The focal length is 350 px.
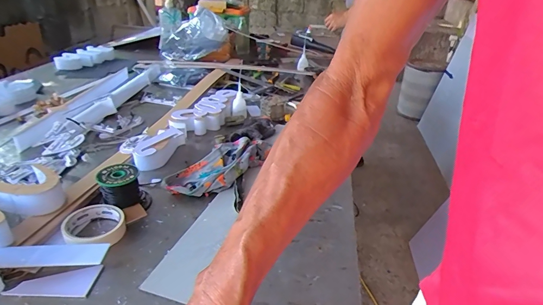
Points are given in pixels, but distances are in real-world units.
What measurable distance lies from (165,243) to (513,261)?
0.484 m

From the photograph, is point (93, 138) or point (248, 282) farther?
point (93, 138)

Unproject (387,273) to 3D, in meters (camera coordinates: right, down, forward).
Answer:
(0.501, 0.525, 1.518)

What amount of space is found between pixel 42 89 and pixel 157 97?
1.204ft

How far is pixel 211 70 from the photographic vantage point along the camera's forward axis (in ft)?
4.437

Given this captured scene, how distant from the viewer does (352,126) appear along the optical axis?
1.080 feet

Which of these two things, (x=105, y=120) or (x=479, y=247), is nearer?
(x=479, y=247)

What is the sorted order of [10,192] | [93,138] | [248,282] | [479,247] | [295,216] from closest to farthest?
1. [479,247]
2. [248,282]
3. [295,216]
4. [10,192]
5. [93,138]

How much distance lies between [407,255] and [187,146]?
1257 mm

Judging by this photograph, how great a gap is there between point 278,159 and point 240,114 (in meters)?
0.725

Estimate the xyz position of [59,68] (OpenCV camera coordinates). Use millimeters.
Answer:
(-810, -320, 1340)

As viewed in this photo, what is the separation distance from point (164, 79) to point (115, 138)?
0.457 m

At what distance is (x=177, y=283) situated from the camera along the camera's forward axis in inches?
18.92

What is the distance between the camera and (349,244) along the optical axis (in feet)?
1.862

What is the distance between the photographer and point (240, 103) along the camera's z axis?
101.4cm

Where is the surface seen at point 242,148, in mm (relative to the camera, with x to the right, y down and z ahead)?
(-63, -8, 762)

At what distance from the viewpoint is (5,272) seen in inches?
18.93

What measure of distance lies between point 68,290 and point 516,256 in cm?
50.9

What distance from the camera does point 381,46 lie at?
0.287 metres

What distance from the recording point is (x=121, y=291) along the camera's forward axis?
468 millimetres

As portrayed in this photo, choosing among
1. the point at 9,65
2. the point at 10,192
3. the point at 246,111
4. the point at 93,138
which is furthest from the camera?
the point at 9,65

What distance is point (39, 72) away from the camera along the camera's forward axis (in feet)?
4.333

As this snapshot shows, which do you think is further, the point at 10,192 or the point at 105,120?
the point at 105,120
